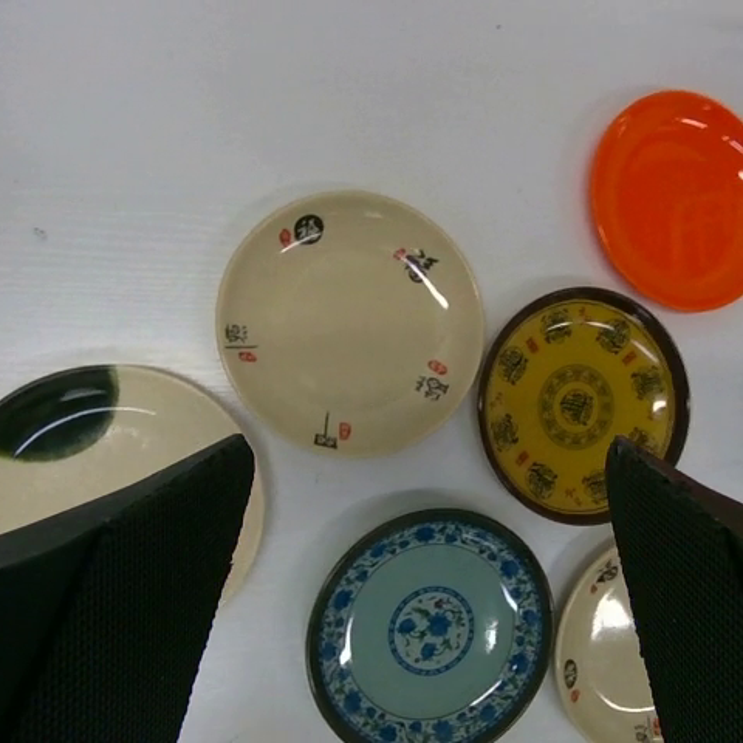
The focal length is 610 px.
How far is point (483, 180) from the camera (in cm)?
38.6
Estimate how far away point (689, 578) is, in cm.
9.4
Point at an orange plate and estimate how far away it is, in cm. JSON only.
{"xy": [684, 202], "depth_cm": 42.3}
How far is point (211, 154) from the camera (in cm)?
34.0
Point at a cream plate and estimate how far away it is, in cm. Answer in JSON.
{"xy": [601, 674], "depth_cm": 39.8}
